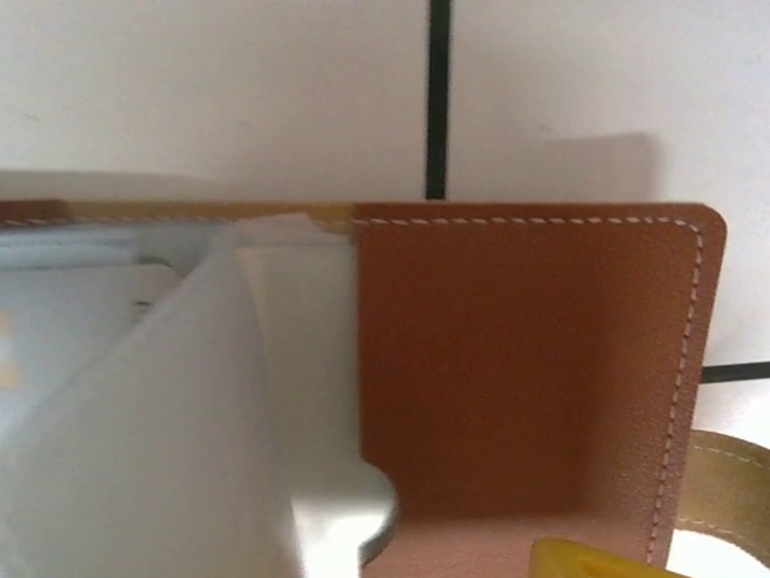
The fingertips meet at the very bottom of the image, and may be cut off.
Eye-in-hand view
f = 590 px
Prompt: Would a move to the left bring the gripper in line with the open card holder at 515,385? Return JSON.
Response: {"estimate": false}

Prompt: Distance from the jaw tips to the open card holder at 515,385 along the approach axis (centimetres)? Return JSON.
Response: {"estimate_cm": 1.9}

